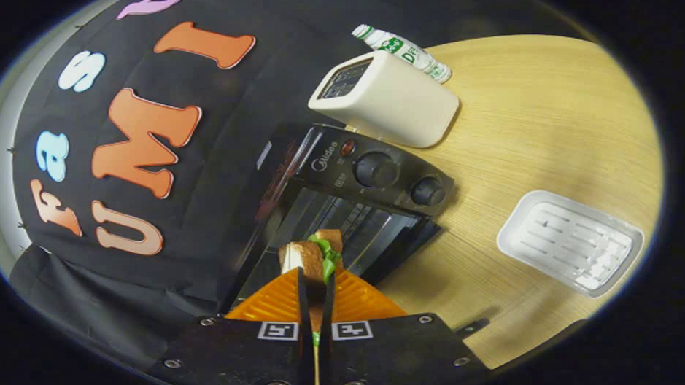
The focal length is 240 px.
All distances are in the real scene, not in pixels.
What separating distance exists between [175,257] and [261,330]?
81.0 cm

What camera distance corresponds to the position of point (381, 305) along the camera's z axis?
96mm

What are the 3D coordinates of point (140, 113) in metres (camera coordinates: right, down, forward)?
(-0.517, -0.237, 0.419)

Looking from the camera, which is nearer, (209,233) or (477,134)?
(477,134)

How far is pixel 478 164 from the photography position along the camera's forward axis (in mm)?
257

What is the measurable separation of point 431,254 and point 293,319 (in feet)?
0.73

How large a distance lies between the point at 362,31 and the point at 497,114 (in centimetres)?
26.4

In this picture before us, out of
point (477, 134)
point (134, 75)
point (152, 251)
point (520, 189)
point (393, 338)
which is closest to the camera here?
point (393, 338)

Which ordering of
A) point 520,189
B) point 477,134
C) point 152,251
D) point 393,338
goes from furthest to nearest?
1. point 152,251
2. point 477,134
3. point 520,189
4. point 393,338

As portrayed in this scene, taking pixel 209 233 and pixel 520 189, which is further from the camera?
pixel 209 233

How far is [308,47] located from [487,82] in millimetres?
475

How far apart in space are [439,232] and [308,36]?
0.62m

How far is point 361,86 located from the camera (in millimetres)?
262

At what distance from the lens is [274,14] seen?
0.44 metres

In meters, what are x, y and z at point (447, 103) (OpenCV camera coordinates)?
(0.159, -0.149, 0.306)

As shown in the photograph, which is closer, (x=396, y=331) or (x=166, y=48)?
(x=396, y=331)

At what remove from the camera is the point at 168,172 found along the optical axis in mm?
525

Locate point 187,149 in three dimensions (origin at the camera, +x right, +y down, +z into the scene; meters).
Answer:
(-0.402, -0.131, 0.522)

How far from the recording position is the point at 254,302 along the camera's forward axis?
0.310 ft

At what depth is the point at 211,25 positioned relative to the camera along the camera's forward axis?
389mm

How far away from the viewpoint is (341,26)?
1.731ft

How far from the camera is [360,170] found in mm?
213

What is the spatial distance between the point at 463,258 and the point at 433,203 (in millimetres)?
79
